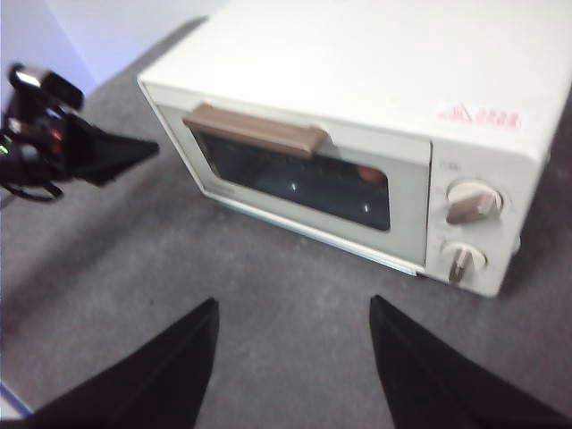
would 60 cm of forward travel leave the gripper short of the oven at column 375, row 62 Nope
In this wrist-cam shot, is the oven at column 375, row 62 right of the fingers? Yep
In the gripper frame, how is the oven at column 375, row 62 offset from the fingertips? Right 6.6 cm, then up 6.8 cm, then forward 24.4 cm
